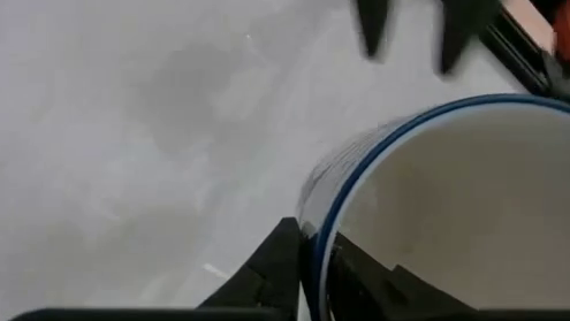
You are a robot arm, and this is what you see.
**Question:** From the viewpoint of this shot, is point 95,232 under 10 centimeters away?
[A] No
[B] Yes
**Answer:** A

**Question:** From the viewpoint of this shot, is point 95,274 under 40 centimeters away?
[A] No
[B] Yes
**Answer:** B

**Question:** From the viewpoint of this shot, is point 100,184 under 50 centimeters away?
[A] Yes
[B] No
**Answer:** A

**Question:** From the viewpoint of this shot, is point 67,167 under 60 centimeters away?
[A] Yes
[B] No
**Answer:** A

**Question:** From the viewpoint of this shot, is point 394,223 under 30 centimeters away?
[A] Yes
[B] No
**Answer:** A

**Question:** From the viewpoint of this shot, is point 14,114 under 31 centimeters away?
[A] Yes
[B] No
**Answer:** A

